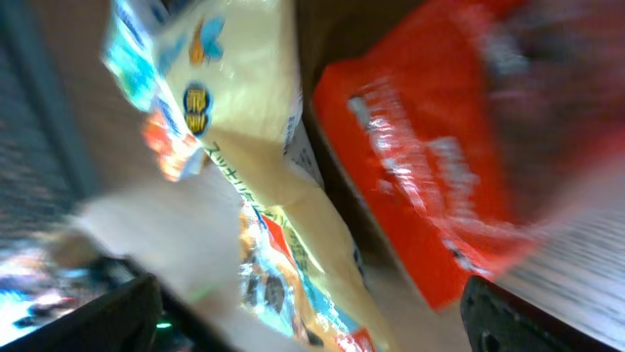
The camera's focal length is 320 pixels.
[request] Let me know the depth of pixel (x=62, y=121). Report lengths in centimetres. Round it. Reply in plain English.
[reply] Looks like 45 cm.
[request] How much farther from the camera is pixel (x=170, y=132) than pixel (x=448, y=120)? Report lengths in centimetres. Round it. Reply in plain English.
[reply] Looks like 11 cm.
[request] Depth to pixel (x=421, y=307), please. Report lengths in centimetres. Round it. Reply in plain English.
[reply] Approximately 18 cm.
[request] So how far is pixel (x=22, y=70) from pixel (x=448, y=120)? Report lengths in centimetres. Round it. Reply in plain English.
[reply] They're about 51 cm apart.
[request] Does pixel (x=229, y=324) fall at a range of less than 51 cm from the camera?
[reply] Yes
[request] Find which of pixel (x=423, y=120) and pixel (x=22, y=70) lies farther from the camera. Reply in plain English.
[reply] Pixel (x=22, y=70) is the more distant one.
